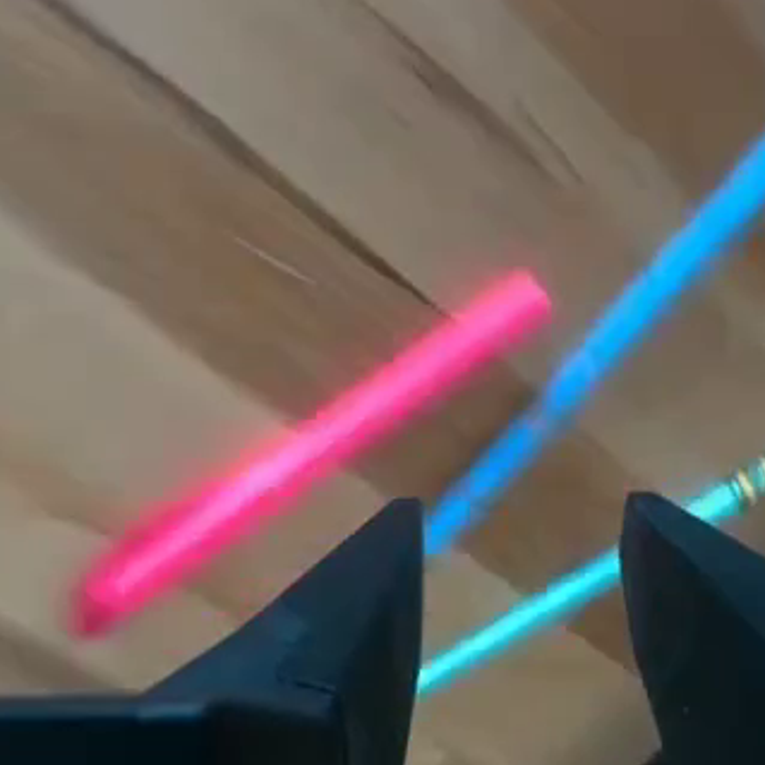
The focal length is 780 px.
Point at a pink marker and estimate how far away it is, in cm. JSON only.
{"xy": [209, 519], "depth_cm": 19.2}
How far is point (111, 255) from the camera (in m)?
0.17
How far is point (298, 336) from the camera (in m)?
0.18
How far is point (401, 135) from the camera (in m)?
0.17
